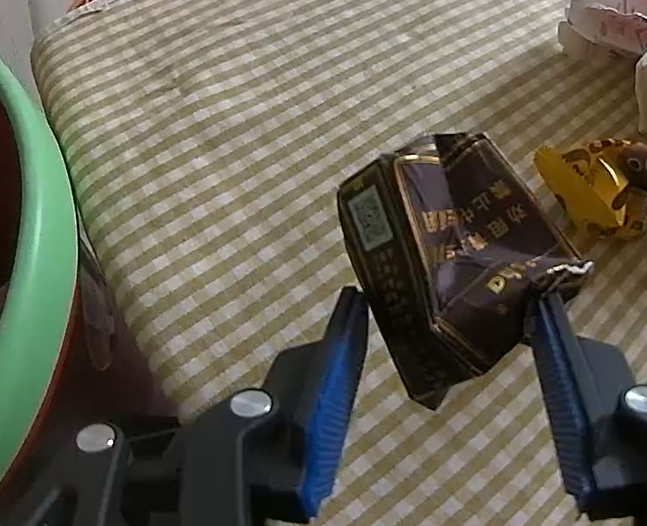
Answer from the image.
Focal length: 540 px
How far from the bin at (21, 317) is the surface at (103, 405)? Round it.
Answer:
approximately 5cm
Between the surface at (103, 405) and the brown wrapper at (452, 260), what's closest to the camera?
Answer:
the brown wrapper at (452, 260)
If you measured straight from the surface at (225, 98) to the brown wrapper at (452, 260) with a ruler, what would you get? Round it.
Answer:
approximately 16cm
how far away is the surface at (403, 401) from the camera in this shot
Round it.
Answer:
approximately 18cm
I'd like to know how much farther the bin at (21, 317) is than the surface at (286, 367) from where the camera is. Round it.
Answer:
approximately 6cm
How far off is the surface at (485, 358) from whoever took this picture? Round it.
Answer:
approximately 11cm
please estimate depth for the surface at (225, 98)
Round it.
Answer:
approximately 23cm
